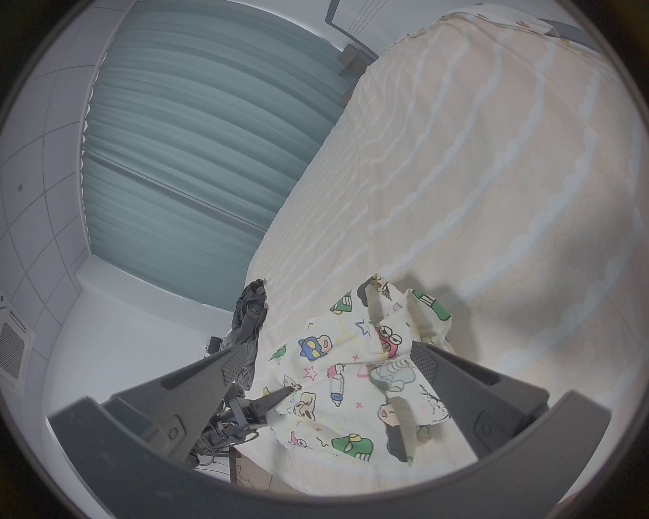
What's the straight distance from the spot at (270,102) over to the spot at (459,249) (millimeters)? Around 1570 mm.
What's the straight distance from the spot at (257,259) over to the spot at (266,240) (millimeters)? Around 183 mm.
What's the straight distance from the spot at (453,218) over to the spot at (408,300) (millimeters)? Around 115 mm.
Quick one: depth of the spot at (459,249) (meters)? Around 0.156 m.
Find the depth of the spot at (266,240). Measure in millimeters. Around 1269 mm.
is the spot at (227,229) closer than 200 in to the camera Yes.
